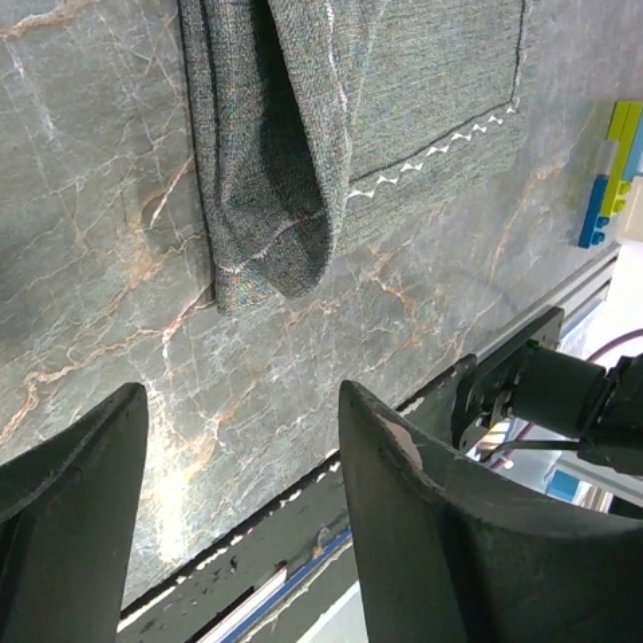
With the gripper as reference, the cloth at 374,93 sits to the right.
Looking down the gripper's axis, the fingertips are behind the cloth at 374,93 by 13.5 cm.
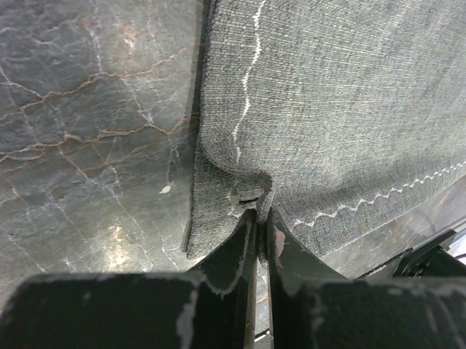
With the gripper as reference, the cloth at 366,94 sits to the right.
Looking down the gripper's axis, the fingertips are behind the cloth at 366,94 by 7.3 cm.
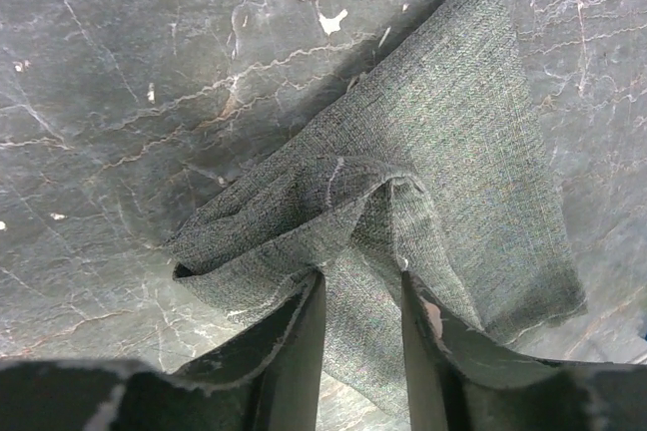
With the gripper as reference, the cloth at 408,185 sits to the right.
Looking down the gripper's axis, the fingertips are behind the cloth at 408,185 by 3.8 cm.
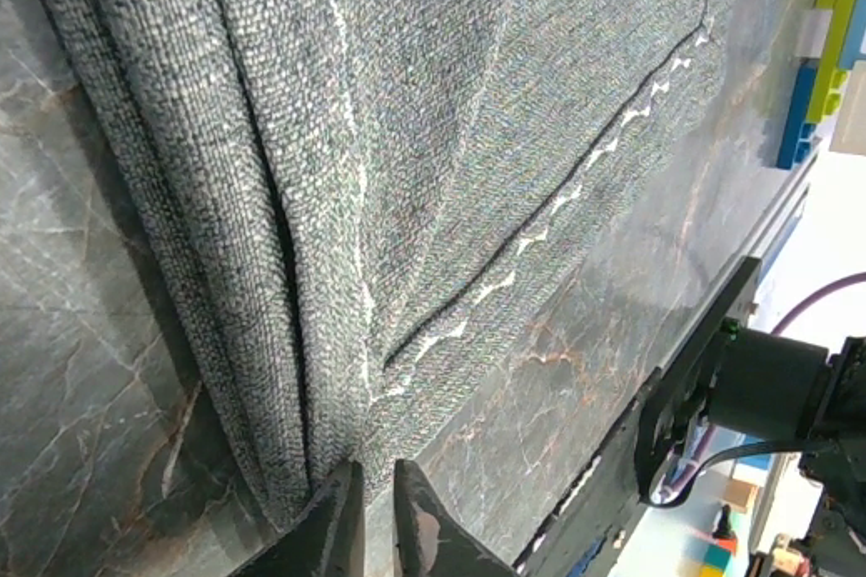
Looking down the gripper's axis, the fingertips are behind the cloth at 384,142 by 3.4 cm.
